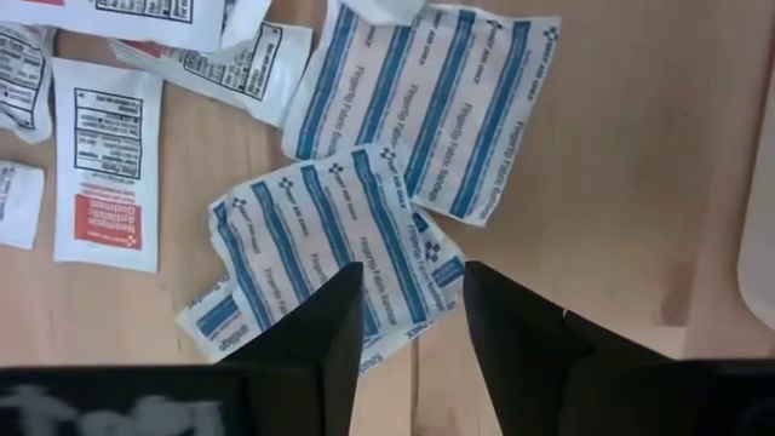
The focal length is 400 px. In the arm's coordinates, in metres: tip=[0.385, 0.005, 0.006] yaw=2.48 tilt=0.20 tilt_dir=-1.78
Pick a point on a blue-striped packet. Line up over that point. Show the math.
Blue-striped packet: at (340, 244)
Spot straight below the gripper: (422, 272)
Gap right in the picture ≈ -0.025 m
Gap up in the picture ≈ 0.009 m
Picture right, in the arm's axes = (cos(yaw), sin(yaw)) = (cos(2.48), sin(2.48)) = (-0.789, 0.614)
Picture up, in the arm's axes = (-sin(yaw), cos(yaw)) = (-0.614, -0.789)
Move = gap right × picture right + gap up × picture up = -0.025 × (-0.789, 0.614) + 0.009 × (-0.614, -0.789) = (0.014, -0.022) m
Goal = tip + move = (0.385, 0.005) + (0.014, -0.022) = (0.399, -0.017) m
Length of the move = √(0.014² + (-0.022)²) = 0.026 m
Lined up before moving (within 0.02 m)? 0.026 ≥ 0.02, so no
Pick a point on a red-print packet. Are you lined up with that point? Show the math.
Red-print packet: at (107, 171)
Spot straight below the gripper: (422, 272)
Gap right in the picture ≈ -0.095 m
Gap up in the picture ≈ 0.030 m
Picture right, in the arm's axes = (cos(yaw), sin(yaw)) = (cos(2.48), sin(2.48)) = (-0.789, 0.614)
Picture up, in the arm's axes = (-sin(yaw), cos(yaw)) = (-0.614, -0.789)
Move = gap right × picture right + gap up × picture up = -0.095 × (-0.789, 0.614) + 0.030 × (-0.614, -0.789) = (0.057, -0.082) m
Goal = tip + move = (0.385, 0.005) + (0.057, -0.082) = (0.442, -0.077) m
Length of the move = √(0.057² + (-0.082)²) = 0.100 m
Lined up (within 0.02 m)? 0.100 ≥ 0.02, so no
